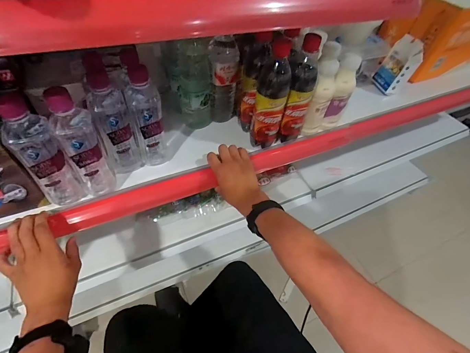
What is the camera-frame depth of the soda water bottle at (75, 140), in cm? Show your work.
Edges: (57, 86), (100, 195)
Physical size across the view ~ 19.0 cm
Apparent size = sqrt((100 - 57)**2 + (195 - 86)**2) = 117 px
Focal length ~ 260 px
Depth = focal length * physical size / apparent size = 260 * 19.0 / 117 = 42.2 cm
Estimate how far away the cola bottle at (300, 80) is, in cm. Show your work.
Edges: (309, 32), (292, 140)
Physical size across the view ~ 22.5 cm
Apparent size = sqrt((309 - 292)**2 + (140 - 32)**2) = 109 px
Depth = focal length * physical size / apparent size = 260 * 22.5 / 109 = 53.7 cm
